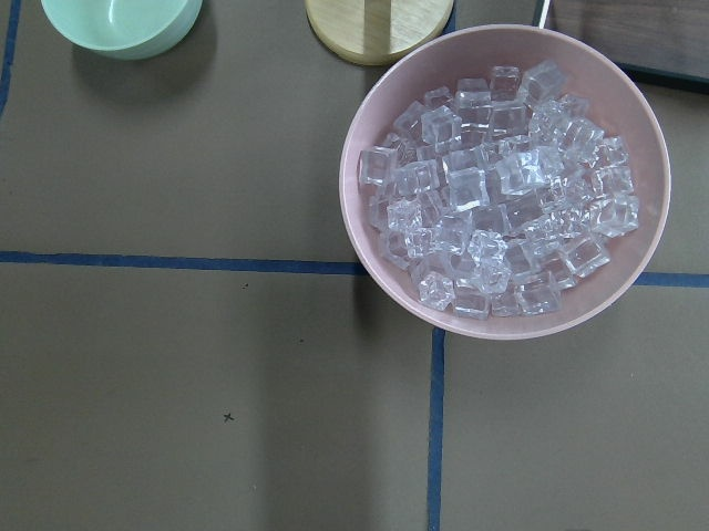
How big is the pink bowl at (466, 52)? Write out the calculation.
Actual span ≈ 20.5 cm
Edges: (340, 182), (669, 182)
Span in pixels = 669 - 340 = 329 px
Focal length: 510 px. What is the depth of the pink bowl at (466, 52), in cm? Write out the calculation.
Distance from the camera = focal length · actual span / span in pixels = 510 · 20.5 / 329 = 31.8 cm
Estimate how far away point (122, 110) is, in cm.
45.7
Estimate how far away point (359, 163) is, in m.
0.357
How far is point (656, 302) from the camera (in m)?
0.397
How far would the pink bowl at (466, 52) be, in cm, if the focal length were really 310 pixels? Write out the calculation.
Distance from the camera = focal length · actual span / span in pixels = 310 · 20.5 / 329 = 19.3 cm
